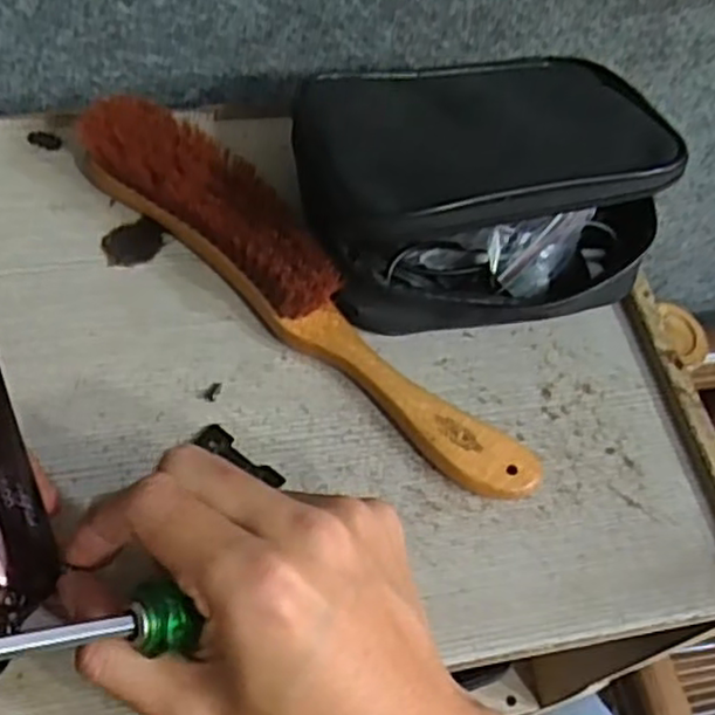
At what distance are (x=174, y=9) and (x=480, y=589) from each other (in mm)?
327

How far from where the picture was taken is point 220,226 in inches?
14.22

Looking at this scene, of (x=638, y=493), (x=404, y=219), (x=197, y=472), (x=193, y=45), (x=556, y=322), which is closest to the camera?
(x=197, y=472)

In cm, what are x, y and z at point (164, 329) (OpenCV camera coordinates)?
(-8.8, -1.3, 37.2)

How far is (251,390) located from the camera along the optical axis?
1.190 feet

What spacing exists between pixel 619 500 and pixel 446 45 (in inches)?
11.26

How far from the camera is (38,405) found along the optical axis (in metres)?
0.344

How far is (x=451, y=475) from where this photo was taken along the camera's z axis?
0.347m

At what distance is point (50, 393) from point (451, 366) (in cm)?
17.8

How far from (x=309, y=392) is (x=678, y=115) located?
379mm

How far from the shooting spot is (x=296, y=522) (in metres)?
0.254

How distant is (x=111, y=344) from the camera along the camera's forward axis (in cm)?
36.5

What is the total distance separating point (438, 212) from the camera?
12.76 inches

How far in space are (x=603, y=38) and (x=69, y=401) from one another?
0.383 metres

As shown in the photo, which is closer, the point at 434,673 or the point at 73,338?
the point at 434,673

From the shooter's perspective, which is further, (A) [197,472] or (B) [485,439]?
(B) [485,439]

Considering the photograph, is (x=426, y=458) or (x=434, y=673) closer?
(x=434, y=673)

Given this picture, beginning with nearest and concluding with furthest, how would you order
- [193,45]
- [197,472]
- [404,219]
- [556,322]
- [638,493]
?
1. [197,472]
2. [404,219]
3. [638,493]
4. [556,322]
5. [193,45]

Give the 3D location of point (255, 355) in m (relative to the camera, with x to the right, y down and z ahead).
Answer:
(-0.046, -0.001, 0.372)

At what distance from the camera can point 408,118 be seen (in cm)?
36.9

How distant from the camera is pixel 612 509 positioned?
354mm

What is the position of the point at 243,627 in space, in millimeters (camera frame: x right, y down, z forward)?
(-32, 77, 232)

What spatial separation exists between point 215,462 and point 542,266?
0.189 meters
